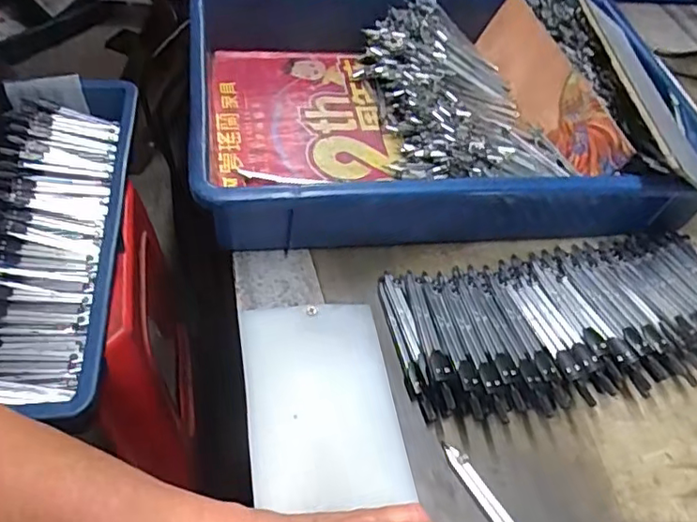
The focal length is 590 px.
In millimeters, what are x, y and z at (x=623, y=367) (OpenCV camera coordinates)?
(185, 72, 395)

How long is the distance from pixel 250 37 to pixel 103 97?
187mm

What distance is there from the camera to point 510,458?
14.63 inches

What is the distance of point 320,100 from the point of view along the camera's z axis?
554 mm

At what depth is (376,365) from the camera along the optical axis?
15.53 inches

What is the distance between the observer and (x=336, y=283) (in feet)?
1.455

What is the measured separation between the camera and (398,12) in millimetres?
551

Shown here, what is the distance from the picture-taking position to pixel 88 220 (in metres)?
0.605

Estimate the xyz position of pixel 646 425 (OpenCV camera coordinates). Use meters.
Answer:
(0.202, 0.111, 0.396)

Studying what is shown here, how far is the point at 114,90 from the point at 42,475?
50.5 cm

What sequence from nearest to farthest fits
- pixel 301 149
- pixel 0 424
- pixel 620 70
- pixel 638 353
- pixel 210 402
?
pixel 0 424, pixel 638 353, pixel 620 70, pixel 301 149, pixel 210 402

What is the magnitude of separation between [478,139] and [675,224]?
0.187 m

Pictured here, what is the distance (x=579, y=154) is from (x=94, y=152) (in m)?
0.500

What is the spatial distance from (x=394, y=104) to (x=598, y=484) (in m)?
0.353

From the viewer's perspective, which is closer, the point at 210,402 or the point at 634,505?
the point at 634,505

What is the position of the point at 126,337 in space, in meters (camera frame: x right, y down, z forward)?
(-0.228, 0.079, 0.601)

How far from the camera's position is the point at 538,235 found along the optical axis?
0.488 metres

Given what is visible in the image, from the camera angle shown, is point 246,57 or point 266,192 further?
point 246,57

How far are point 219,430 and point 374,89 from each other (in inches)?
21.55

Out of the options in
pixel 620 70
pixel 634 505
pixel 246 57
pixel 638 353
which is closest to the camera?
pixel 634 505

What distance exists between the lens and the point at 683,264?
0.464 metres

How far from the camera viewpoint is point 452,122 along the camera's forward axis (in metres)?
0.481

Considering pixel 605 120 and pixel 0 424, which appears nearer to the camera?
pixel 0 424
